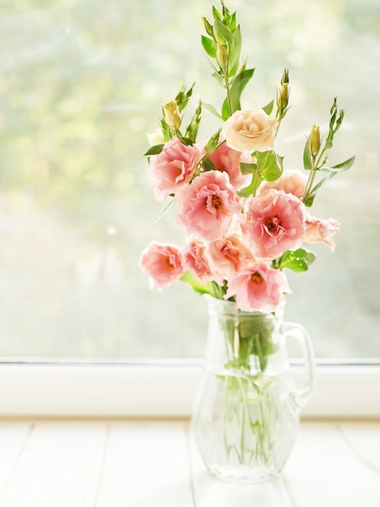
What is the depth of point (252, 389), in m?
0.94
